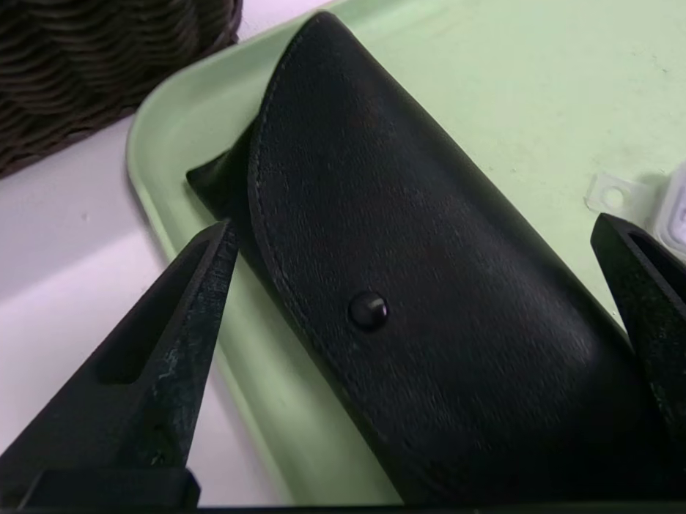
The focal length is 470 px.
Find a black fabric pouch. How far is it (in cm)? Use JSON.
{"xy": [493, 392], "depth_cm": 10.6}
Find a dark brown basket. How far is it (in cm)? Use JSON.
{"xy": [41, 61], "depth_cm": 13.3}
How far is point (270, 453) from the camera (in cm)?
13.1
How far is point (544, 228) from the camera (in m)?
0.160
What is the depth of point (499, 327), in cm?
11.0
